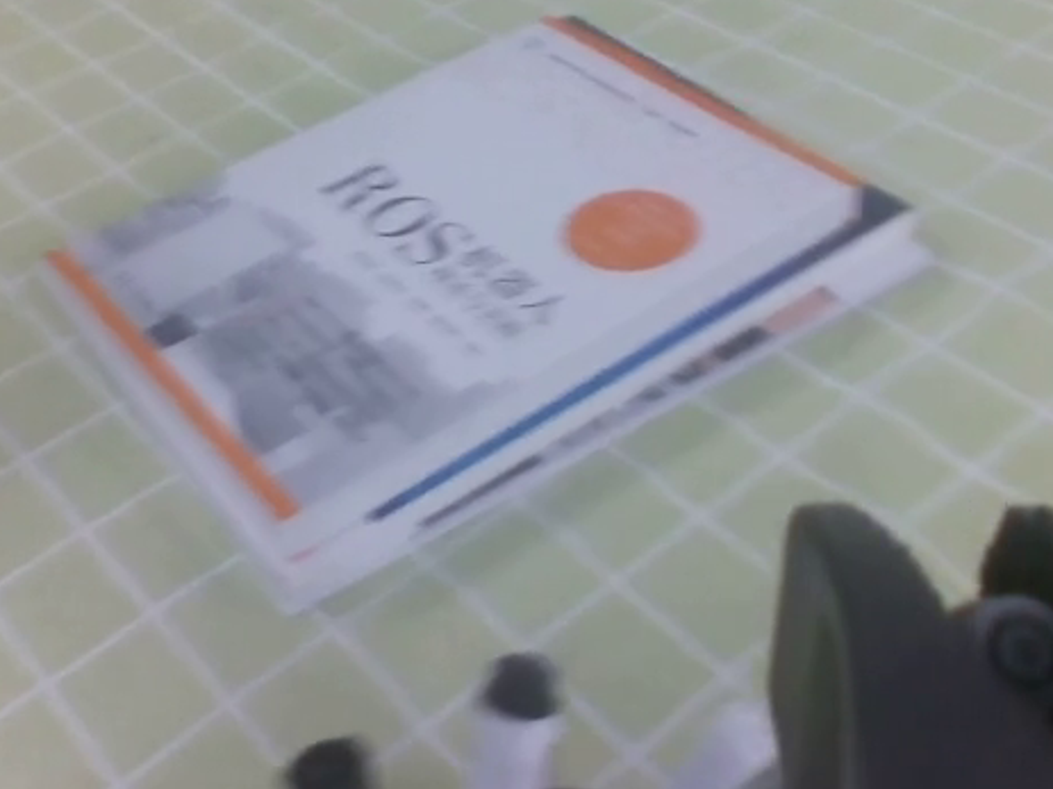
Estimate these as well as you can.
Prompt: Before the grasp: does the white book at column 403, row 296 fit within a 40 centimeters grip aperture?
Response: yes

